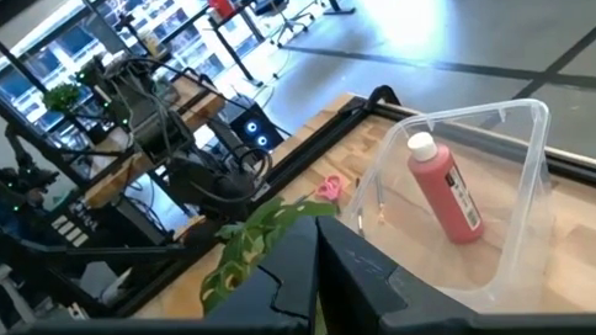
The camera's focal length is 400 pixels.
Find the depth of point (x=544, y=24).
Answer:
I'd estimate 95.6 inches.
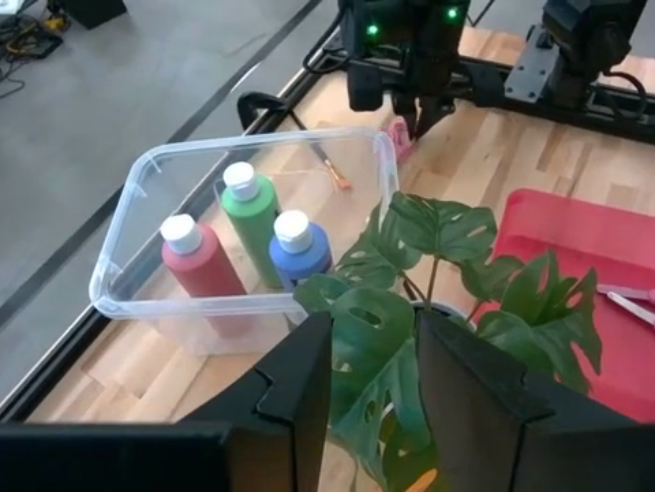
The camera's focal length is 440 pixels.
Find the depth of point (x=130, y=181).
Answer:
I'd estimate 16.7 inches.
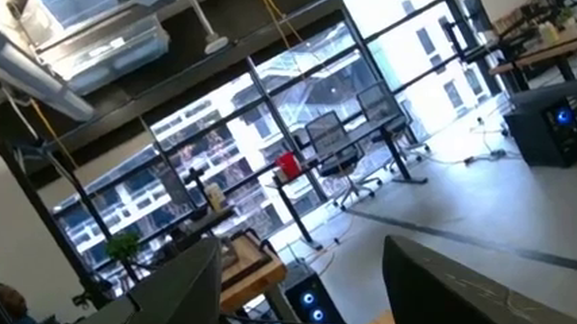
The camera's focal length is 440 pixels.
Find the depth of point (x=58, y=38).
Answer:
I'd estimate 133.9 inches.
